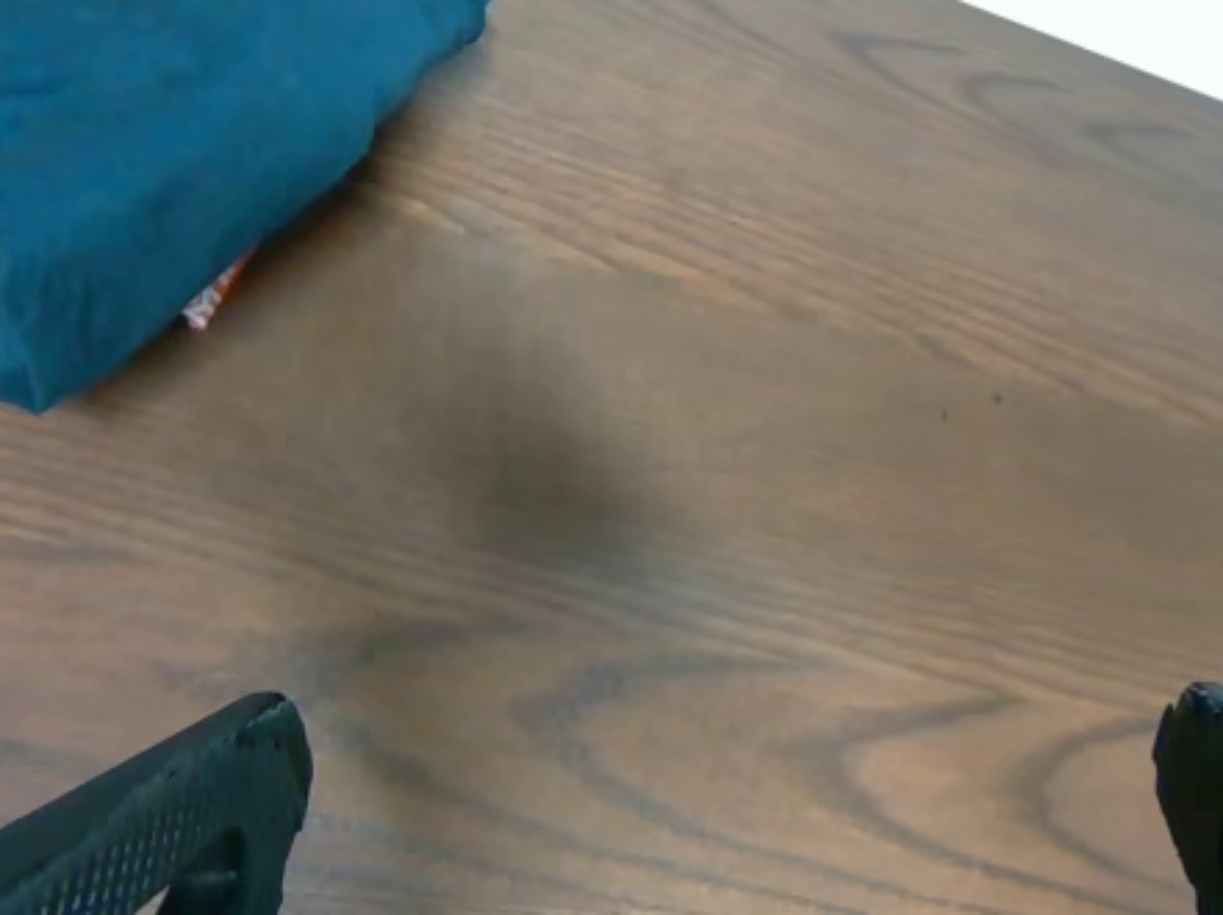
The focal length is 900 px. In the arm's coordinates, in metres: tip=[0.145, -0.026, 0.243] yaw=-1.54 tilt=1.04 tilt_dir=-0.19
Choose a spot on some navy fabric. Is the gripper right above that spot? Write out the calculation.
Navy fabric: pixel (128, 79)
Going straight down, the gripper lands at: (469, 889)
Gap right in the picture ≈ -0.153 m
Gap up in the picture ≈ 0.223 m
Picture right, in the arm's axes = (cos(yaw), sin(yaw)) = (cos(-1.54), sin(-1.54)) = (0.031, -1.000)
Picture up, in the arm's axes = (-sin(yaw), cos(yaw)) = (1.000, 0.031)
Move = gap right * picture right + gap up * picture up = -0.153 * (0.031, -1.000) + 0.223 * (1.000, 0.031) = (0.218, 0.160) m
Target = tip + move = (0.145, -0.026) + (0.218, 0.160) = (0.363, 0.134) m
Length of the move = sqrt(0.218^2 + 0.160^2) = 0.270 m
Lined up (within 0.02 m)? 0.270 >= 0.02, so no
